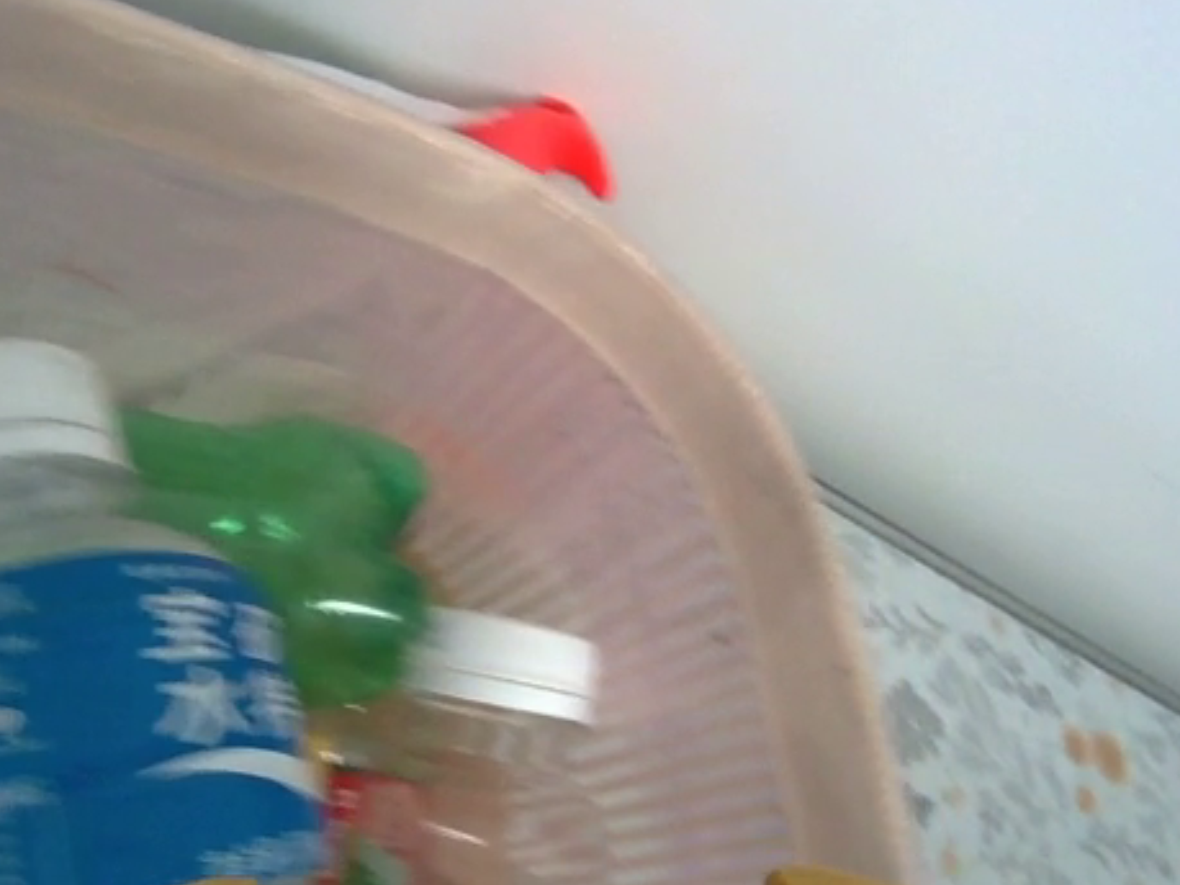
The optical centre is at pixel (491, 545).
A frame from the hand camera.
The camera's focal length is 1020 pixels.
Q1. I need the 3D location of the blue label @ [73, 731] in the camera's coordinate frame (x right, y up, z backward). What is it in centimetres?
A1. (-5.2, -2.3, -12.4)

